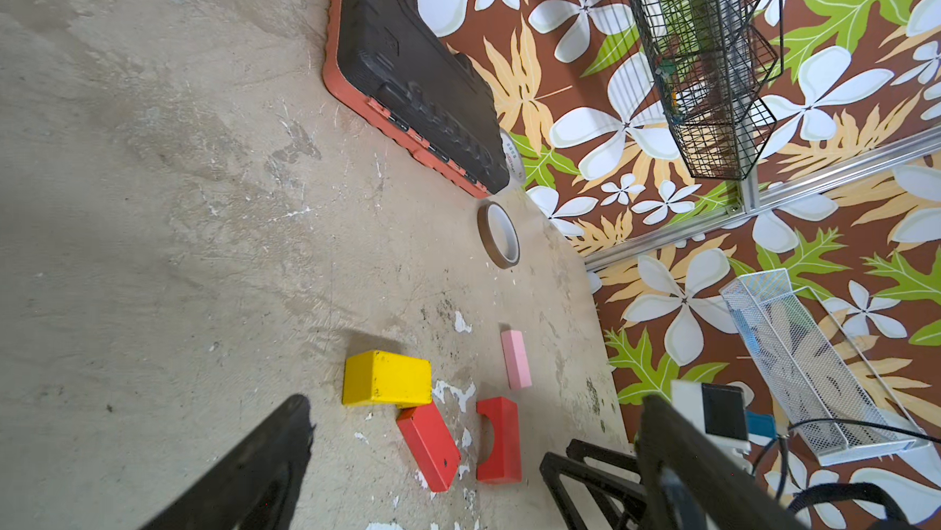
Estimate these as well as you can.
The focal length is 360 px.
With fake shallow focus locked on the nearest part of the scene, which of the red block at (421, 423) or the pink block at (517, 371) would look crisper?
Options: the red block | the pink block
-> the red block
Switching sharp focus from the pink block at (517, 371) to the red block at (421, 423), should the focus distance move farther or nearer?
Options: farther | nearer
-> nearer
